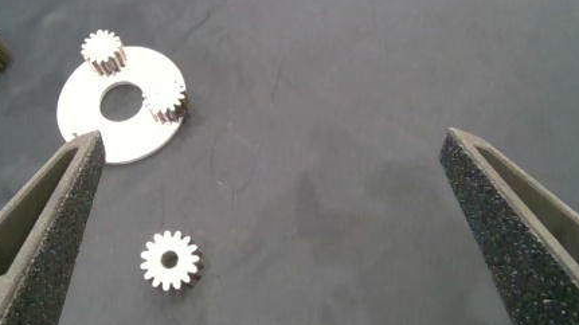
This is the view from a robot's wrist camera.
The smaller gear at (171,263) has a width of five centimetres.
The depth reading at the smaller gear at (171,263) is forty centimetres.
